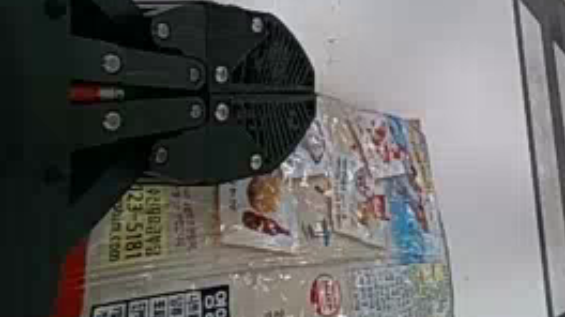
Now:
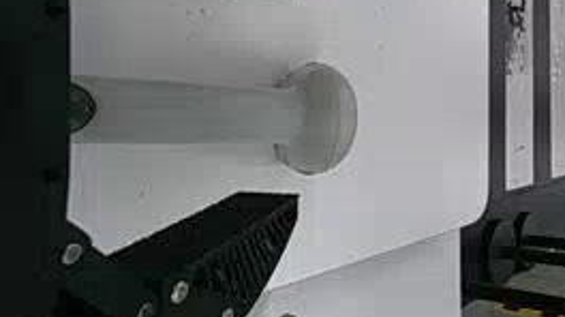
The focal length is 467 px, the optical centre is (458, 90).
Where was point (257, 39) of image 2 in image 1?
out of view
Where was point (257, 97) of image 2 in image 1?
out of view
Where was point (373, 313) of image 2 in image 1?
out of view
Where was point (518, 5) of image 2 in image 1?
hidden
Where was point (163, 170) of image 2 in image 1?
out of view
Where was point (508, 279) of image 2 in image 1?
out of view
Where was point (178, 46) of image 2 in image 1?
out of view
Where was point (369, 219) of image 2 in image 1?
out of view
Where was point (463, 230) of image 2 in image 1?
out of view
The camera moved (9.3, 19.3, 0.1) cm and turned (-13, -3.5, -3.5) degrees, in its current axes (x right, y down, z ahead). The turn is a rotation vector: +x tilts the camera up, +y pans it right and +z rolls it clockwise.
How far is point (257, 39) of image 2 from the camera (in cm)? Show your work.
In image 1: out of view, so can't triangulate
Estimated depth ~ 30.7 cm
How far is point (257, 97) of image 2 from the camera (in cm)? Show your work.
In image 1: out of view, so can't triangulate
Estimated depth ~ 24.4 cm
